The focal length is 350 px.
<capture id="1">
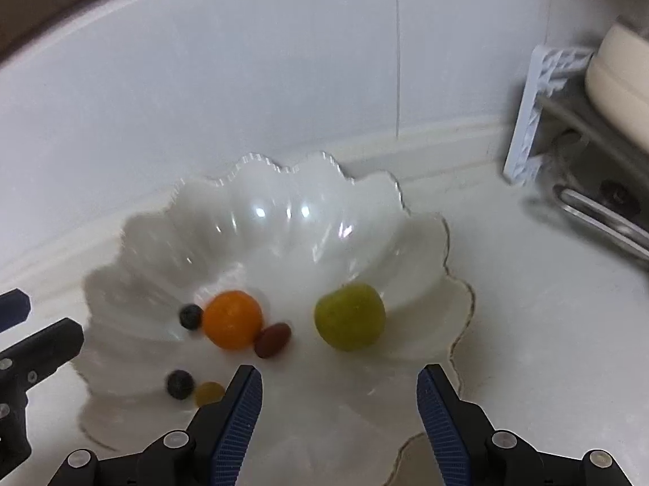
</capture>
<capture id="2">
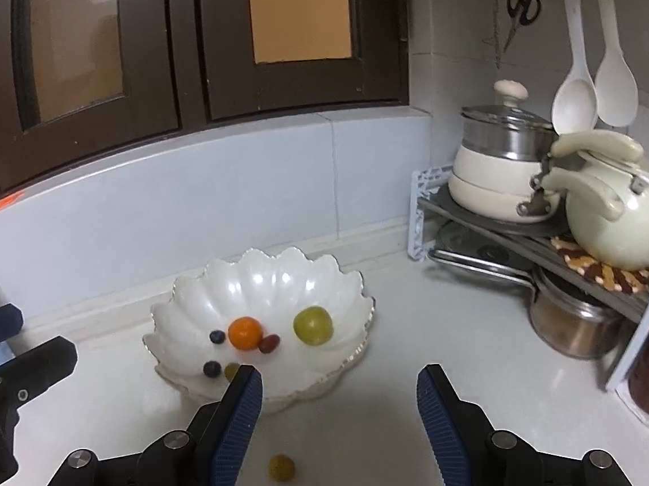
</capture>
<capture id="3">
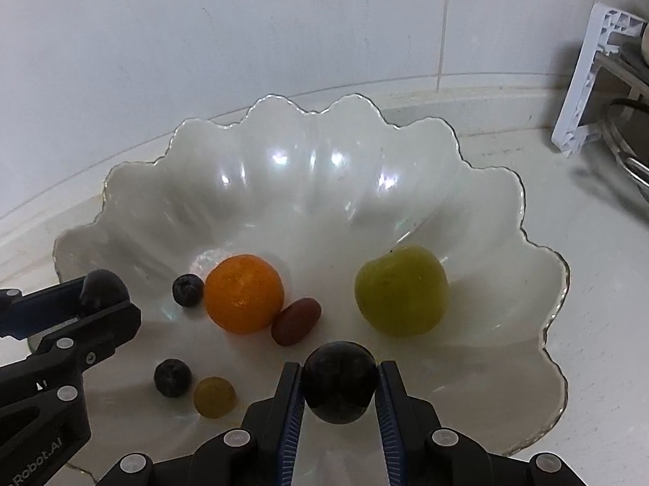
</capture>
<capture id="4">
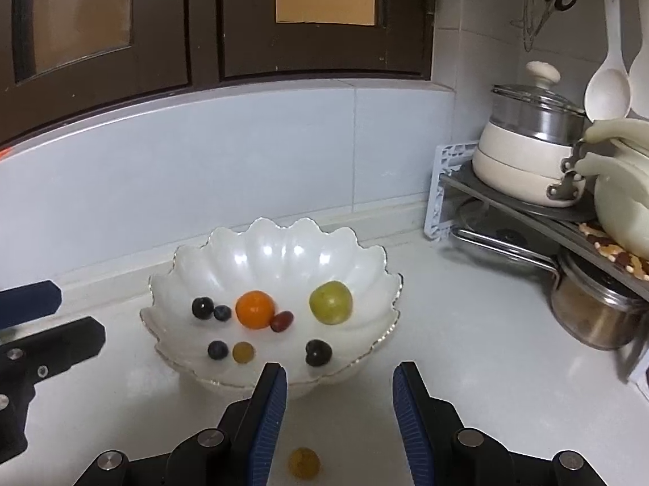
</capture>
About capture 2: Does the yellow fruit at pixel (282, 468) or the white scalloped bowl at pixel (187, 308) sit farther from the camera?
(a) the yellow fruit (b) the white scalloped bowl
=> b
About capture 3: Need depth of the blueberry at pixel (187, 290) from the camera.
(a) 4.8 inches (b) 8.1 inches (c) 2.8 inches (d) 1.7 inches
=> b
